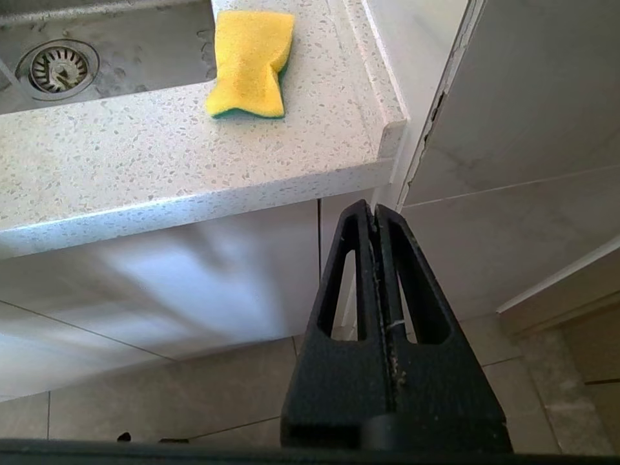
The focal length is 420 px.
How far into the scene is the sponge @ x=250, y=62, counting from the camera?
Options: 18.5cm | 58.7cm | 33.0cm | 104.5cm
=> 33.0cm
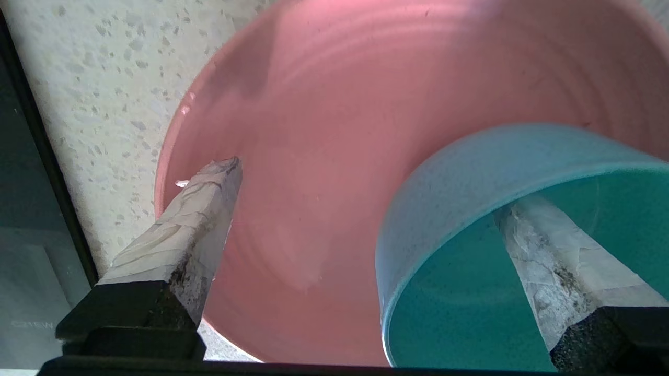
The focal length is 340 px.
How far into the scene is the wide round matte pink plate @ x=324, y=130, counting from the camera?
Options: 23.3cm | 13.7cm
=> 13.7cm
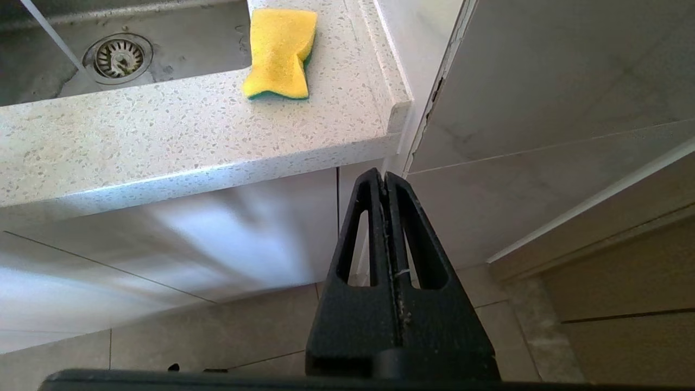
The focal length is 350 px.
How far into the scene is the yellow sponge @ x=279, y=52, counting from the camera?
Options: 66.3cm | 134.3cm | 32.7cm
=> 32.7cm
